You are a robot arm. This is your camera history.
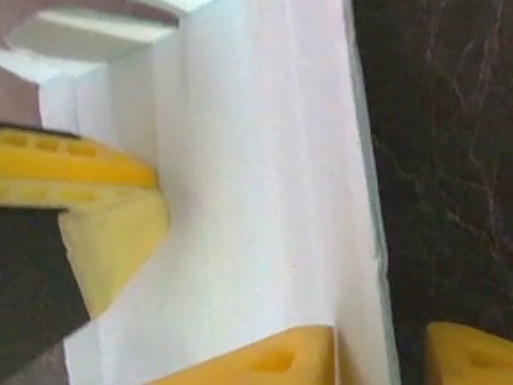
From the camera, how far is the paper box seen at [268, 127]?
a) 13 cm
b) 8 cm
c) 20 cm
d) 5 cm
c
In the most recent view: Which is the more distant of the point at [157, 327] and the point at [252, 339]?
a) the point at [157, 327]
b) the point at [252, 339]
a
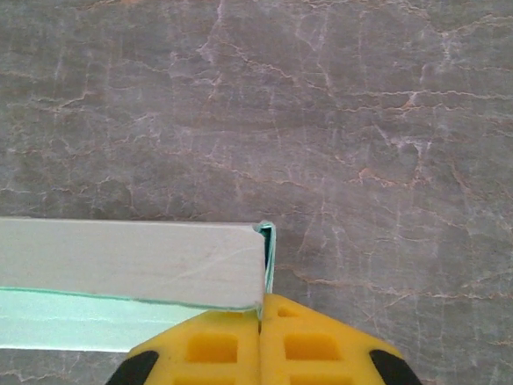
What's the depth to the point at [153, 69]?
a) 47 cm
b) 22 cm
b
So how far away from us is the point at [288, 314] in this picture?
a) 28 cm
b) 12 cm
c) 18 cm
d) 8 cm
d
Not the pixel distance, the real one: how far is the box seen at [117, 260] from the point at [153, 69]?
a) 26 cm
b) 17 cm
b
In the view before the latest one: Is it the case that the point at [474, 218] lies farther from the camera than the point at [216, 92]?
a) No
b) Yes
a
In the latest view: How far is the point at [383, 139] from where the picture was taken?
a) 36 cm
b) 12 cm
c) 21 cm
c
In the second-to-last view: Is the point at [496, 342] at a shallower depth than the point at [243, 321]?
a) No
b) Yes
b
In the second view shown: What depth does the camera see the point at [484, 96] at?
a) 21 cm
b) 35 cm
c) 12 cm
a
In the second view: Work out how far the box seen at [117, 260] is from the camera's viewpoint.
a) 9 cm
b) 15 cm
a
